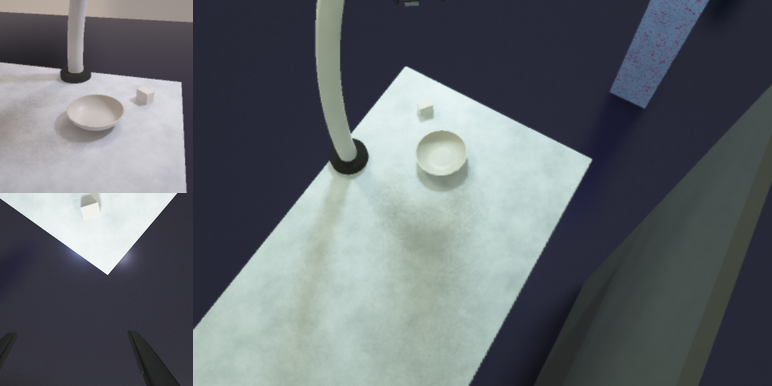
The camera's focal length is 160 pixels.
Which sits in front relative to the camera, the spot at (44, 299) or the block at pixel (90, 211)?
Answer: block at pixel (90, 211)
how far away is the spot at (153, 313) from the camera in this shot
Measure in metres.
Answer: 1.58
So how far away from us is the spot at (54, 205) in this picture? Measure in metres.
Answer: 0.32
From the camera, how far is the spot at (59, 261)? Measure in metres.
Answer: 1.29
